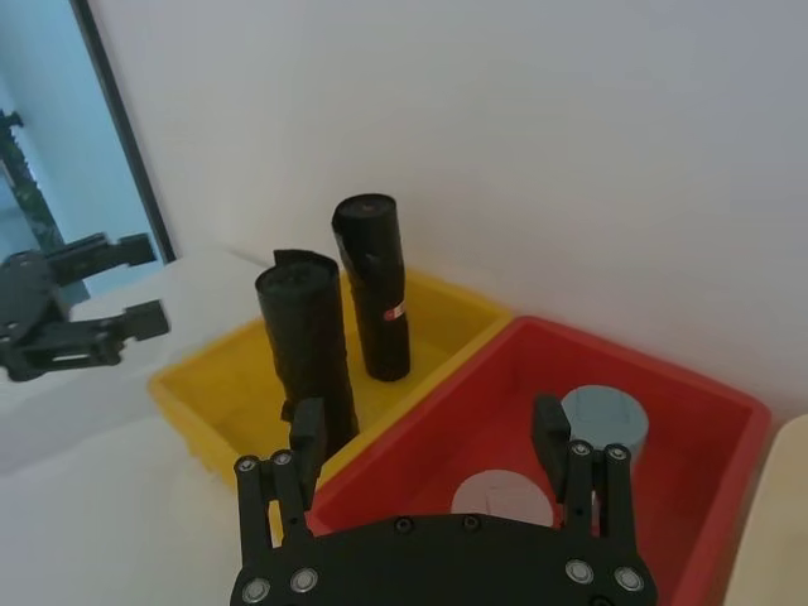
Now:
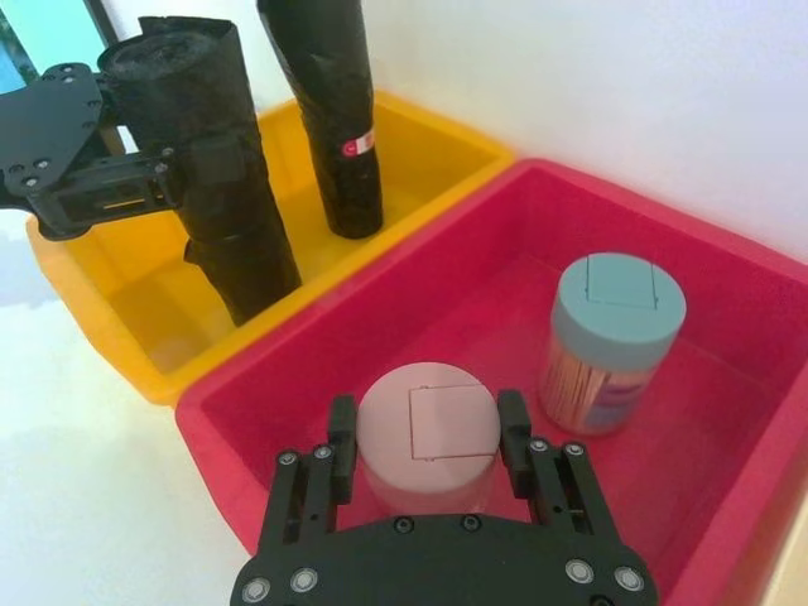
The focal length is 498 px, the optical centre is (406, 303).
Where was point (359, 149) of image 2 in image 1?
[395, 315]
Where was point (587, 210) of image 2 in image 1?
[570, 353]
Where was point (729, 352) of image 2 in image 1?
[691, 455]
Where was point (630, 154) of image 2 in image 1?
[595, 312]
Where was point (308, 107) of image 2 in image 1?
[360, 289]
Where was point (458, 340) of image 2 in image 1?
[484, 459]
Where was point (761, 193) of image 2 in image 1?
[689, 337]
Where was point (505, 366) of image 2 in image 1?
[523, 478]
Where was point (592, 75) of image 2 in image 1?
[562, 261]
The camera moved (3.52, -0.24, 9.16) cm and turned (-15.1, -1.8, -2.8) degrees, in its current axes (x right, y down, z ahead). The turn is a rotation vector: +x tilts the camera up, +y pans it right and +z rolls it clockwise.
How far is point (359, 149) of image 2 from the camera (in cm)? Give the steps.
In image 1: (395, 315)
Lens distortion: small
With the camera's turn undone = (395, 315) rotated by (15.1, 1.8, 2.8) degrees = (413, 181)
Parallax in x = 413 - 359 = 54 px
Pixels from centre = 413 - 406 = 7 px
Depth = (focal length * move right - pixels from centre * move ahead) / parallax = (498 * 3.52 - 7 * 9.16) / 54 = (1752.96 - 64.12) / 54 = 1688.84 / 54 = 31.3 cm
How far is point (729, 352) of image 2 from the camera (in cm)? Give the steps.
In image 1: (691, 455)
Lens distortion: small
With the camera's turn undone = (691, 455) rotated by (15.1, 1.8, 2.8) degrees = (694, 334)
Parallax in x = 694 - 729 = -35 px
Pixels from centre = 694 - 406 = 288 px
Depth = (focal length * move right - pixels from centre * move ahead) / parallax = (498 * 3.52 - 288 * 9.16) / (-35) = (1752.96 - 2638.08) / (-35) = -885.12 / (-35) = 25.3 cm
